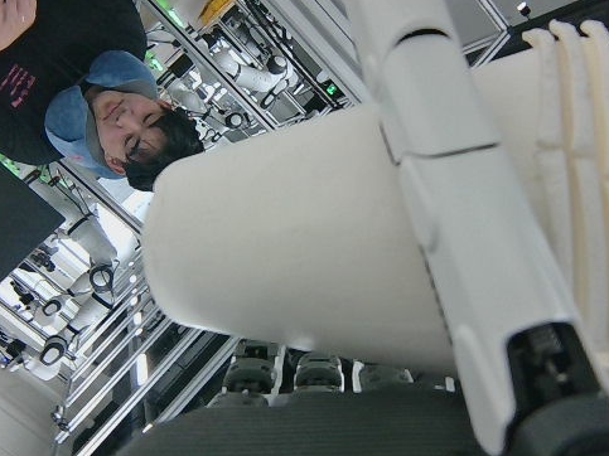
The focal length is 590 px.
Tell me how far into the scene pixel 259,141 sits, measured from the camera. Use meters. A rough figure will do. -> 0.13 meters
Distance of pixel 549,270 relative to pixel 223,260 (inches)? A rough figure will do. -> 3 inches
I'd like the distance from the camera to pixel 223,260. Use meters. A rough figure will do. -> 0.13 meters
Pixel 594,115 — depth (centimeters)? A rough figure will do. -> 9 centimeters
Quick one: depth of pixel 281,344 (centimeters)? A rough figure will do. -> 14 centimeters
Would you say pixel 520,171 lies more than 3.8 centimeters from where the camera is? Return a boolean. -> true
